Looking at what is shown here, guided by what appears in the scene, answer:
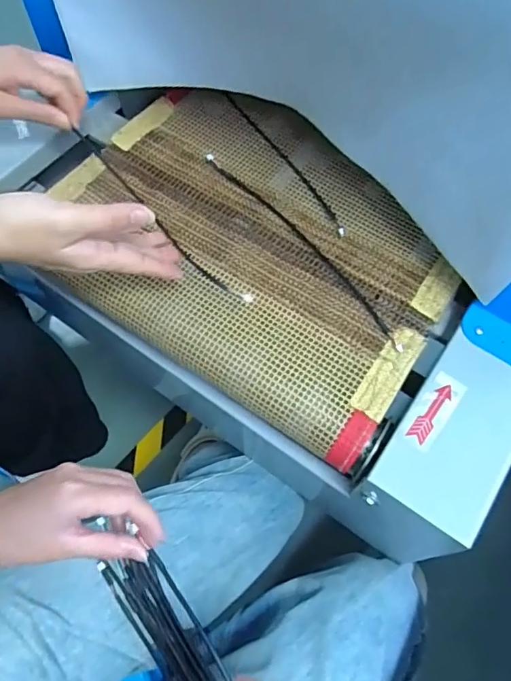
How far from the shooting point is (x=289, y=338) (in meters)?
0.452

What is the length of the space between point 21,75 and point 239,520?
46.9 cm

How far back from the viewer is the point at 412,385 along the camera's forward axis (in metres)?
0.426

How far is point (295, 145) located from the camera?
0.558m

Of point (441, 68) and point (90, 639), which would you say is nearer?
point (441, 68)

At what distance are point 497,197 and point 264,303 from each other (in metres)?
0.206

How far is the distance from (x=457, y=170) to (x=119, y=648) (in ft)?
1.551

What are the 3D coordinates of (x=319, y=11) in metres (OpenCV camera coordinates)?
(0.049, -0.252, 0.389)

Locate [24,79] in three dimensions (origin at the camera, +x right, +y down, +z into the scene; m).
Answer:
(-0.212, -0.239, 0.466)

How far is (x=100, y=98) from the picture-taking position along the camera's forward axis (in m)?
0.562

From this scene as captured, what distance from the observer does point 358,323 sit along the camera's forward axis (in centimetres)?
45.5

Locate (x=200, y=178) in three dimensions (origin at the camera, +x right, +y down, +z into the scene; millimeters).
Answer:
(-58, -169, 530)

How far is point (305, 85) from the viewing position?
0.470m

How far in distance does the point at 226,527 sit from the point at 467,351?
0.282 meters

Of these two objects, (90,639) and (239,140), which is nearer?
(90,639)

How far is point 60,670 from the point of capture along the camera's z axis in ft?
1.283

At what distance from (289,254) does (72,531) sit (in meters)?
0.302

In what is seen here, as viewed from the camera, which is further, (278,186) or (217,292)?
(278,186)

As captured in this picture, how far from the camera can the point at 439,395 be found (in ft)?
1.365

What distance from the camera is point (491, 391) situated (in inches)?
16.49

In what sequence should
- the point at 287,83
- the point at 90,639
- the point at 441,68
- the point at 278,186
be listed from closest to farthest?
the point at 441,68, the point at 90,639, the point at 287,83, the point at 278,186

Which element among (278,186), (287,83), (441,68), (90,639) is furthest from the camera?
(278,186)

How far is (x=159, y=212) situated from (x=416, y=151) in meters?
0.250
